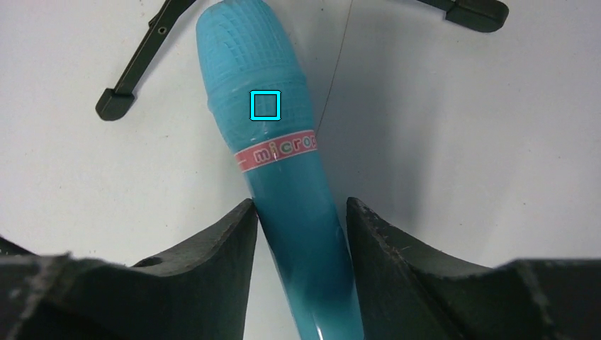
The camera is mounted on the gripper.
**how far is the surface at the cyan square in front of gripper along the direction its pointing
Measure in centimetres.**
1.5 cm

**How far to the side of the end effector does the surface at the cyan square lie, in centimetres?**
left 1.4 cm

